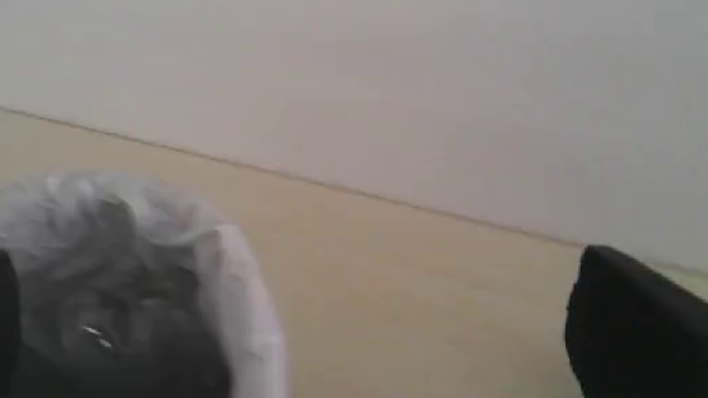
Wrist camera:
| the wastebasket left or right of hand | left |
| distance camera to the wastebasket | 326 mm |
